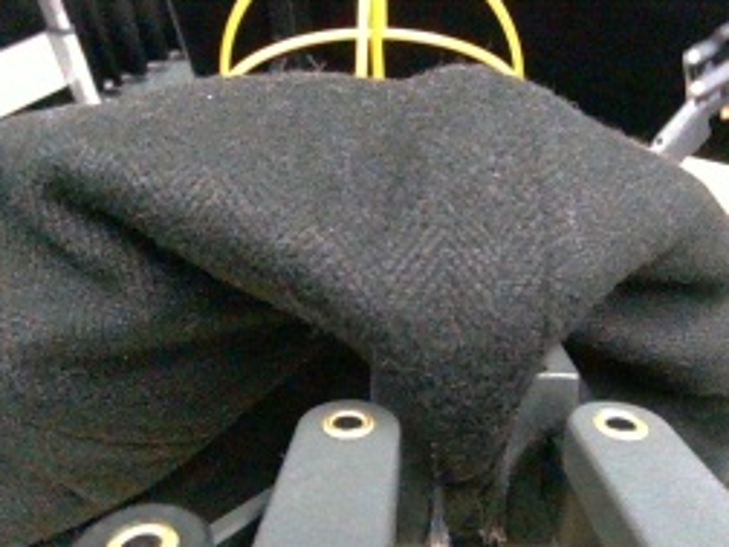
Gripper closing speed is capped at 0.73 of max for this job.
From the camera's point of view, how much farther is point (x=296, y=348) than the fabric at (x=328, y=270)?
around 31 mm
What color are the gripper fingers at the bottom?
They're grey.
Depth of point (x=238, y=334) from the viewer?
around 96 mm
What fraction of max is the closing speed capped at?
0.73 of max
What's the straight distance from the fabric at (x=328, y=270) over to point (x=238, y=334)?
around 28 mm
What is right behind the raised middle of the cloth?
A curved yellow wire frame is behind it.
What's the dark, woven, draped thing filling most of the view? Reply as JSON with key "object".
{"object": "cloth"}
